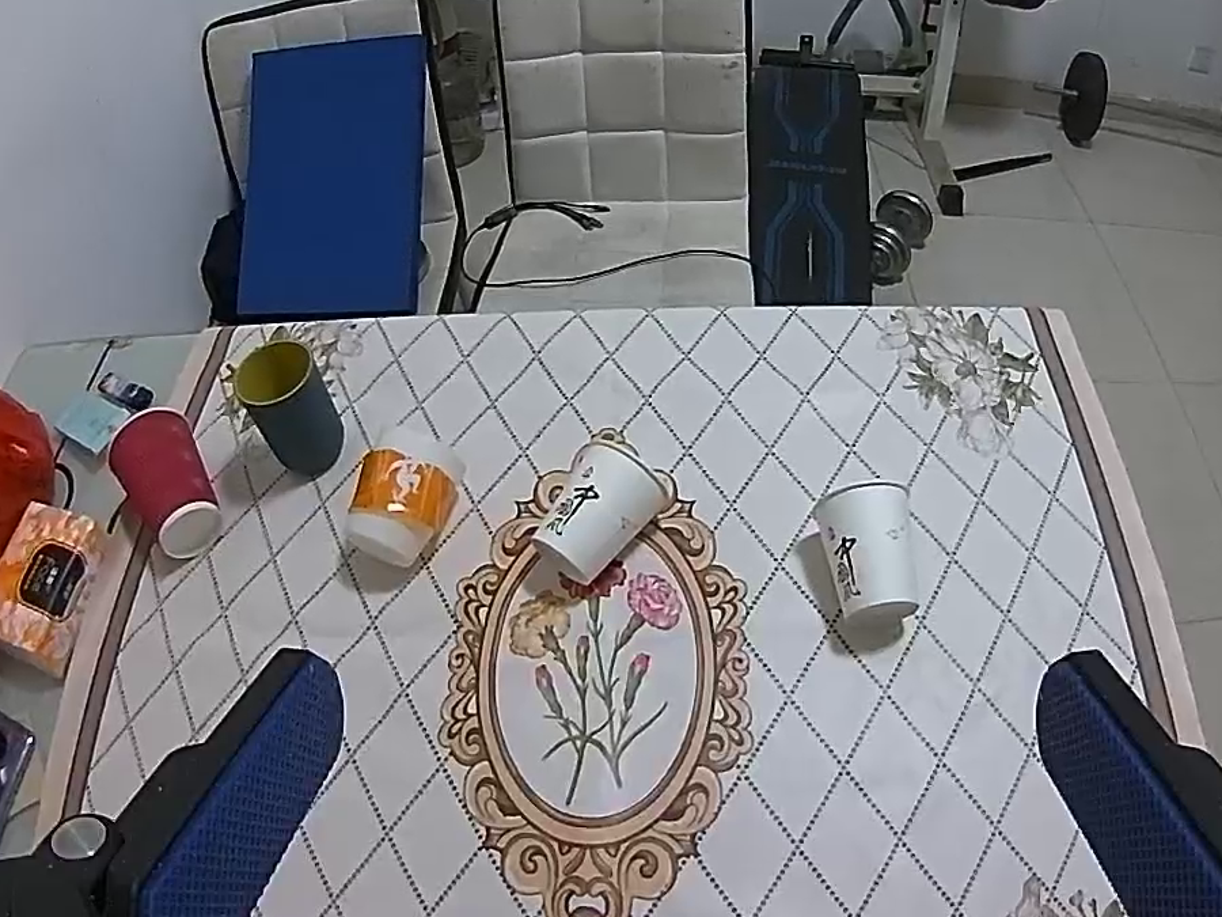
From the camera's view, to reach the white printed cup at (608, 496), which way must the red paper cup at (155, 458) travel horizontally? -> right
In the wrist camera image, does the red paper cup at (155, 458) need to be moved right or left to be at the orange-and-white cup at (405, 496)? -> right
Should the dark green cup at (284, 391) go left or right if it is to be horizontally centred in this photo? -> right
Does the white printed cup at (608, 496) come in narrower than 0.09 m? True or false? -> true
